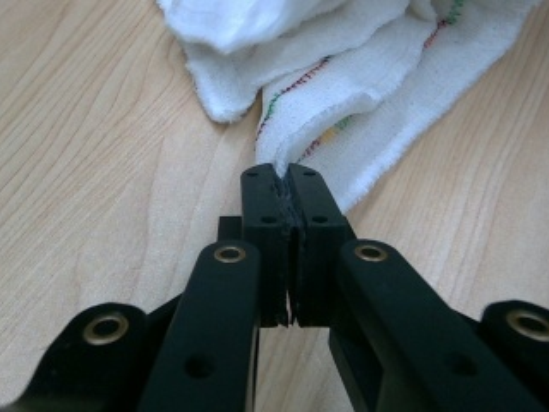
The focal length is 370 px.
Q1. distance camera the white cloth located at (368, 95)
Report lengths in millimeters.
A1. 131mm

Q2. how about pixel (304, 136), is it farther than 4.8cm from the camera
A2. Yes

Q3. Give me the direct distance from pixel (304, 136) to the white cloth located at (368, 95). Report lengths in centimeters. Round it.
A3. 3cm

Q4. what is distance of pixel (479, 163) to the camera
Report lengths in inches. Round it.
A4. 6in

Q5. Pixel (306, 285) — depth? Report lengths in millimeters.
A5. 83mm

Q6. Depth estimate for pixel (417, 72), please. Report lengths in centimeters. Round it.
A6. 16cm

